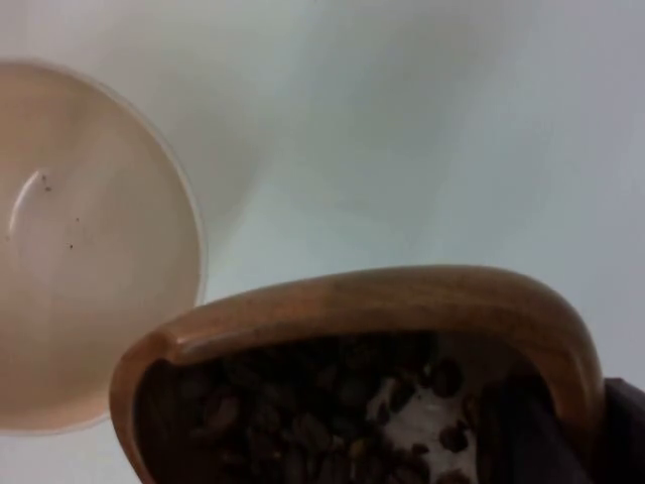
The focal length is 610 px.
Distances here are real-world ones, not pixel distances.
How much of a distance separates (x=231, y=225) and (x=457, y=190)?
0.135 m

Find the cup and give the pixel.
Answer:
[353,304]

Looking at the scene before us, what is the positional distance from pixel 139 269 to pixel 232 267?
54mm

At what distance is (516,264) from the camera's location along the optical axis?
1.182ft

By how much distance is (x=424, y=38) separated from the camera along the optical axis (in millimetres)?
356

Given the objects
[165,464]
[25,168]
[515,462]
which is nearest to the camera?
[515,462]

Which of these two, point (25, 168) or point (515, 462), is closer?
point (515, 462)

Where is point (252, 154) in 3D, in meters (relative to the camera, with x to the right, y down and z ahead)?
(-0.041, -0.062, 0.364)

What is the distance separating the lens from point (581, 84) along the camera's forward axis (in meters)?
0.354

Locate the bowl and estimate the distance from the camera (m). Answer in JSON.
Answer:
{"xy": [92, 253], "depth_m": 0.368}

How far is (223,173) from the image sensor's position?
365mm

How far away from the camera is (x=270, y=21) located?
0.360m

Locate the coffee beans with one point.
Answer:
(293, 413)

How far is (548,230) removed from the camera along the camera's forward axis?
14.12 inches

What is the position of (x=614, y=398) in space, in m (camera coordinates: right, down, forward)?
(0.053, 0.025, 0.111)

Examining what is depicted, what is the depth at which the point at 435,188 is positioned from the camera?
360 millimetres

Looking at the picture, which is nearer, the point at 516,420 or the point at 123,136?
the point at 516,420

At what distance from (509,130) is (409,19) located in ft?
0.282

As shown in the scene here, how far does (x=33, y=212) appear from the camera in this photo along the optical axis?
36.7cm

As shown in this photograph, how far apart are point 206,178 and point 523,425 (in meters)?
0.295
